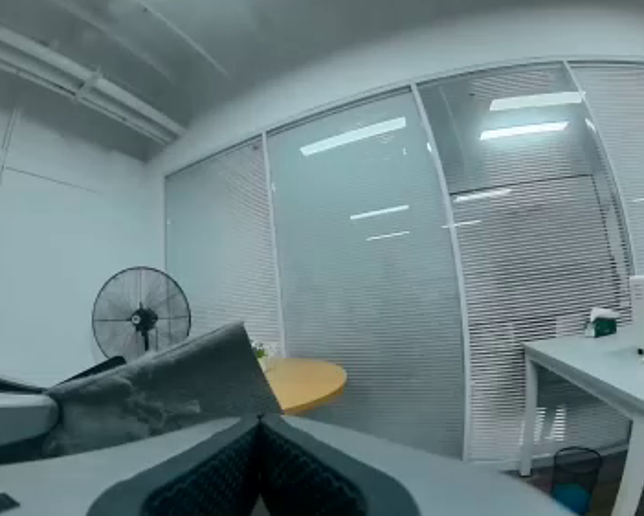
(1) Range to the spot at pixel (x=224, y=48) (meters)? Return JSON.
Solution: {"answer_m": 2.19}
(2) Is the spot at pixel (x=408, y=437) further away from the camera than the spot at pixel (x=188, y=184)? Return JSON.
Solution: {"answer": false}
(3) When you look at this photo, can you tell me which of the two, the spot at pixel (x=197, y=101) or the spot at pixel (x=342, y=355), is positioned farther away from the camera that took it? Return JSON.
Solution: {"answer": "spot at pixel (x=197, y=101)"}
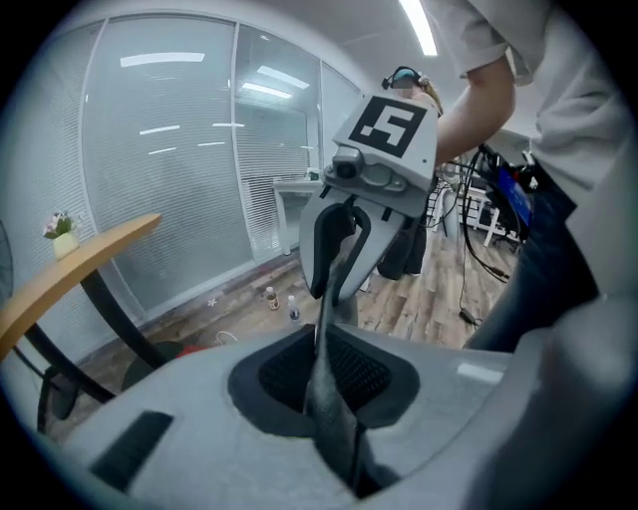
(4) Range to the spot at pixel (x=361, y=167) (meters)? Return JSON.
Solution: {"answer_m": 0.12}
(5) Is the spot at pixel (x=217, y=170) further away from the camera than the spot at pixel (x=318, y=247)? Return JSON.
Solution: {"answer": true}
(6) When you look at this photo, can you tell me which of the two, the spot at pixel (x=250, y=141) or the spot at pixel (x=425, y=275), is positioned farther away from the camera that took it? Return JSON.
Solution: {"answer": "spot at pixel (x=425, y=275)"}
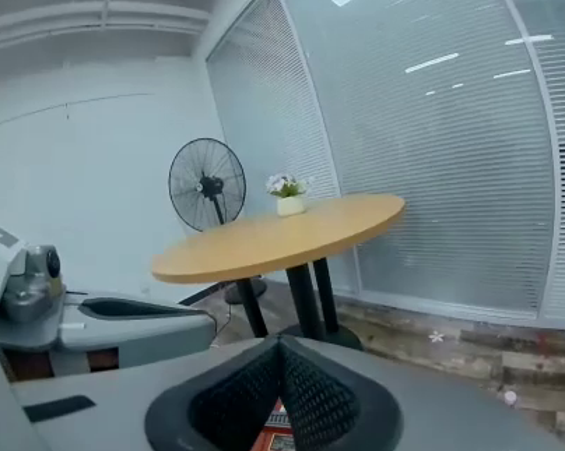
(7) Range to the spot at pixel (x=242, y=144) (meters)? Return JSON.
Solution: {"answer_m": 1.77}
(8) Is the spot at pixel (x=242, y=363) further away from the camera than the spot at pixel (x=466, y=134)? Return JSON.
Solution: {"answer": false}
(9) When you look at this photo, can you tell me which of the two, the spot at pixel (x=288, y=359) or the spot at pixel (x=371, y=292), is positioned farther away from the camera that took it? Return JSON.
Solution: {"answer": "spot at pixel (x=371, y=292)"}
